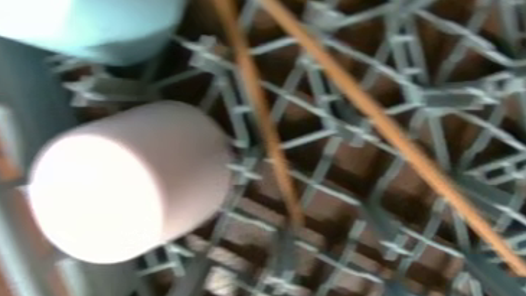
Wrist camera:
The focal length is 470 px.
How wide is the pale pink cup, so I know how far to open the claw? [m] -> 0.057m
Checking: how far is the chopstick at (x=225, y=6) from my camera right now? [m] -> 0.252m
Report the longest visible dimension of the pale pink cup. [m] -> 0.097m
